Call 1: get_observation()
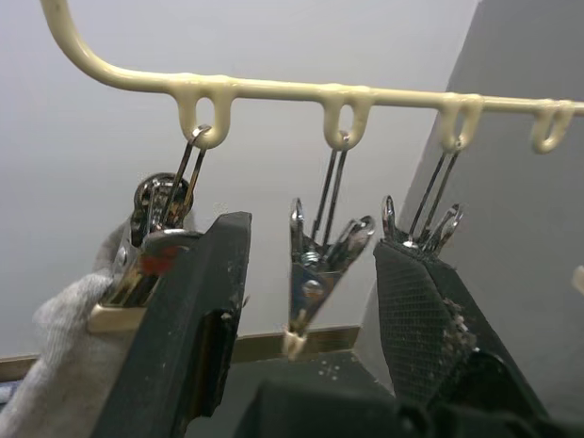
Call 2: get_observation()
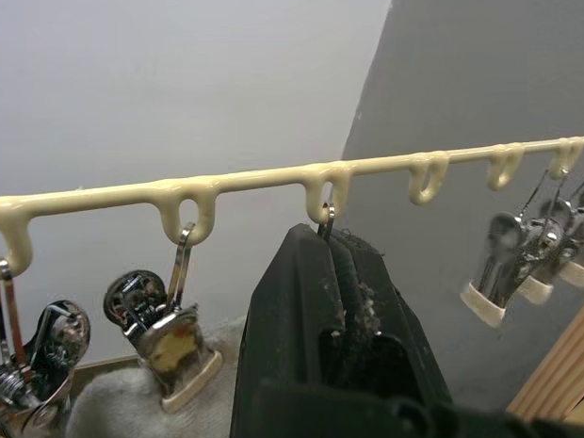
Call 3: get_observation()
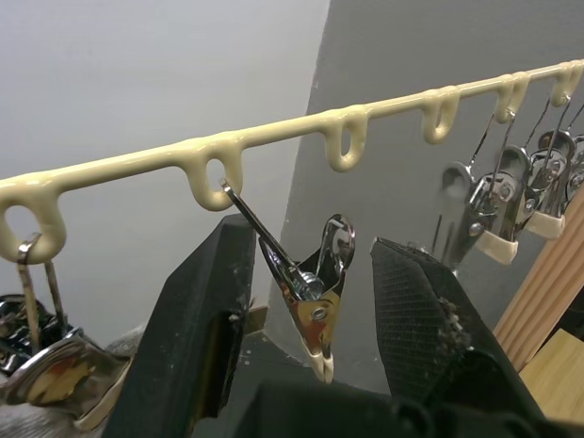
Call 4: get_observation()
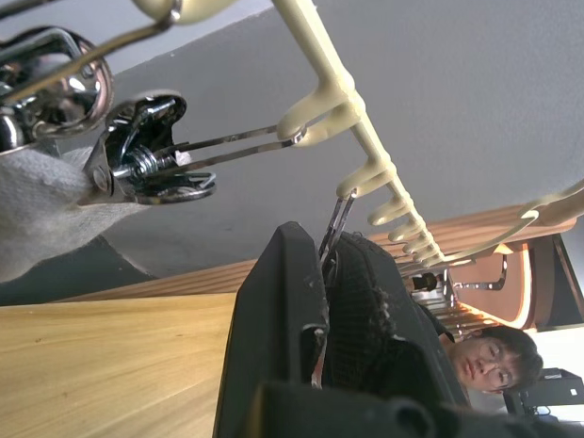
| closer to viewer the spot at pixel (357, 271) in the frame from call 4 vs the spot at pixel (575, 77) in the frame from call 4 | The spot at pixel (357, 271) in the frame from call 4 |
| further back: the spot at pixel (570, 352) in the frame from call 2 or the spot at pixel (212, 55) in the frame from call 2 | The spot at pixel (212, 55) in the frame from call 2 |
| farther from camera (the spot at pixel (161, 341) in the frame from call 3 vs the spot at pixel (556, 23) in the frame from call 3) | The spot at pixel (556, 23) in the frame from call 3 |
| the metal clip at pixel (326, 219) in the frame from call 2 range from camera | 4.2 inches |
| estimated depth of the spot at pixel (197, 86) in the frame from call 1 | 5.4 inches |
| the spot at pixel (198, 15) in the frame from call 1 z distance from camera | 21.9 inches |
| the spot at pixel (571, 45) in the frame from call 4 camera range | 17.2 inches |
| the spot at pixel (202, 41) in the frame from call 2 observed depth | 23.2 inches |
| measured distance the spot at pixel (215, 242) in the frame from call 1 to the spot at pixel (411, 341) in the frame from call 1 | 1.8 inches |
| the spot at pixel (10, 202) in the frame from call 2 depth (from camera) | 3.1 inches |
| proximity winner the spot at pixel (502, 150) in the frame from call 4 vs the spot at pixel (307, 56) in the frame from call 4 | The spot at pixel (307, 56) in the frame from call 4 |
